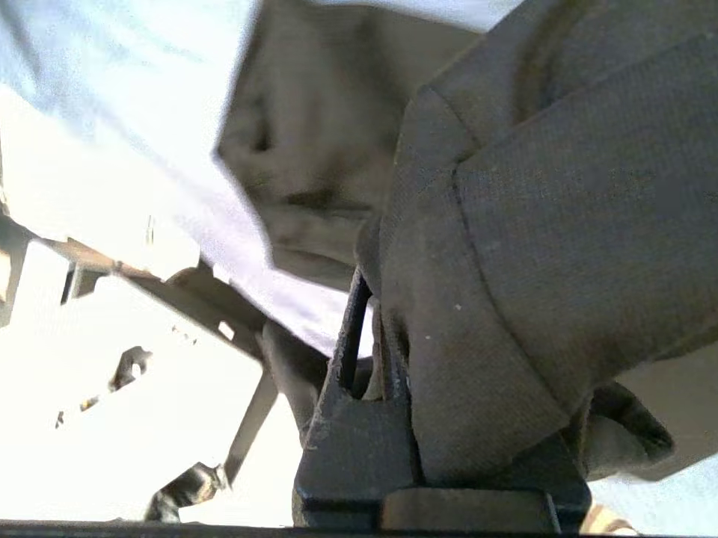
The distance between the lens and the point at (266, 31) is 11 inches.
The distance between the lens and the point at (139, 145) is 14 inches.
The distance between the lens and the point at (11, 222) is 20 inches.
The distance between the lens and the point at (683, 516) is 12 inches.
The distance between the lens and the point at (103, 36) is 13 inches.
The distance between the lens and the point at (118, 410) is 15 inches.
